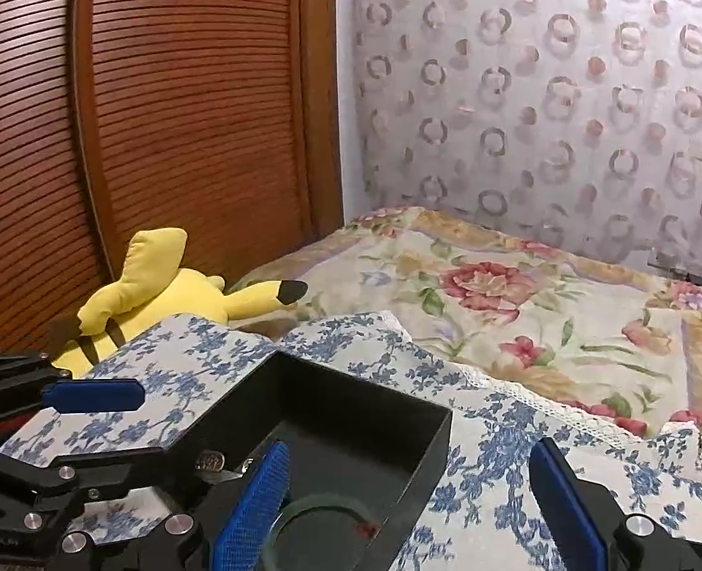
(1) How far off is the surface at (264, 80) from the surface at (400, 290) in cm?
Solution: 75.5 centimeters.
(2) distance from camera to the surface at (111, 419) in cm?
Solution: 30.0 centimeters.
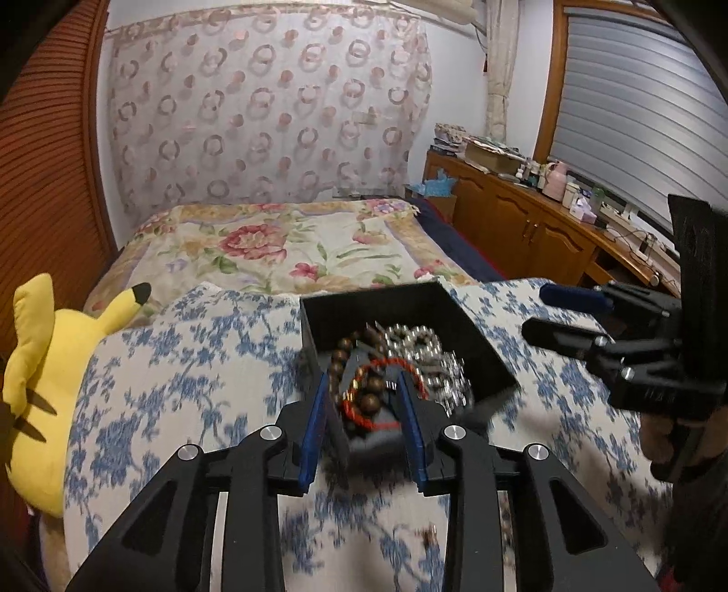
(3) How far off is the surface at (544, 175) from the surface at (530, 177) in cm?
Solution: 16.1 centimeters.
(4) distance from camera to the surface at (396, 202) in cm?
Solution: 138.5 centimeters.
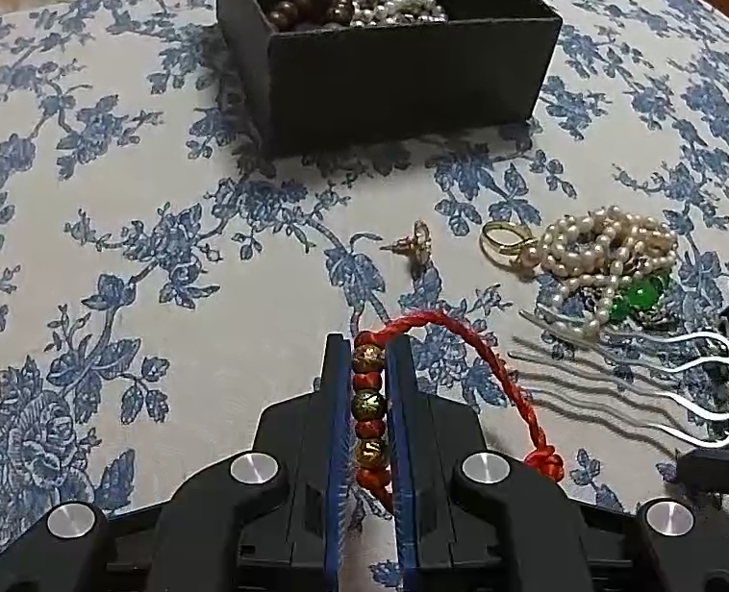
(5) How far off is the surface at (459, 237) from the surface at (550, 382) in cm?
Solution: 6.5 centimeters.
(6) distance from camera to the surface at (550, 382) in cm?
Solution: 18.2 centimeters.
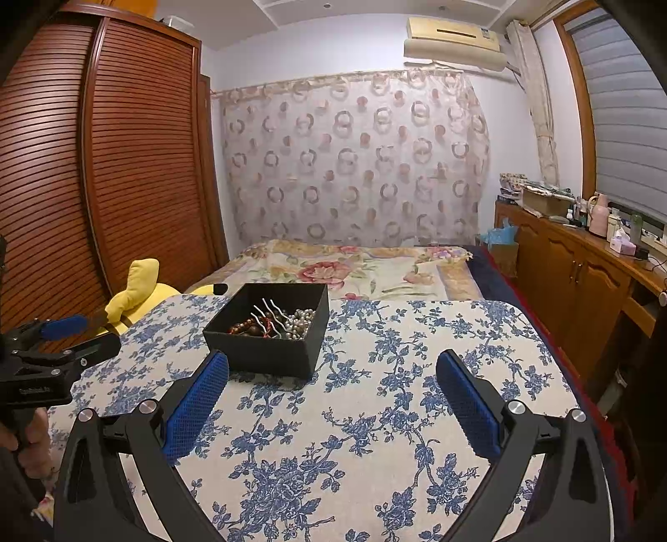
(7) How far off is the surface at (177, 220) from the surface at (365, 285) in cm?
Solution: 95.4 centimeters.
(8) distance from camera to the surface at (466, 286) in cm?
Solution: 99.2 centimeters.
